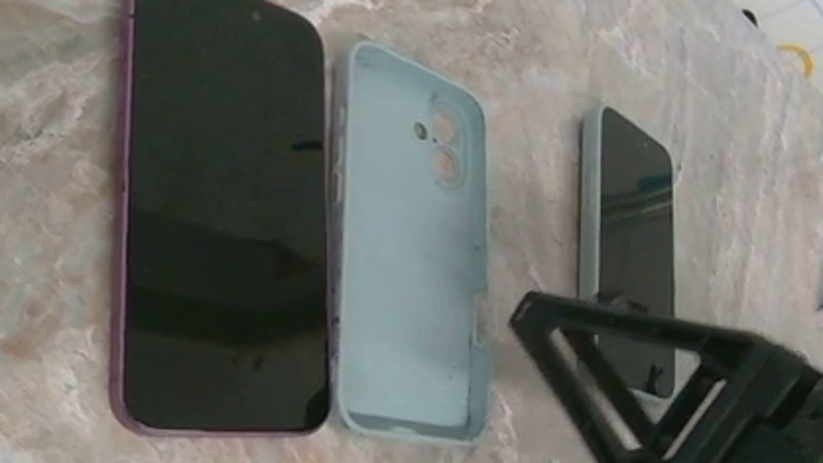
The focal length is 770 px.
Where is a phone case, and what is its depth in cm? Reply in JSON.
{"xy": [412, 361], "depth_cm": 29.2}
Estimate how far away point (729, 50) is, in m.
0.562
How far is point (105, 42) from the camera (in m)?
0.231
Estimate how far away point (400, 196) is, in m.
0.304
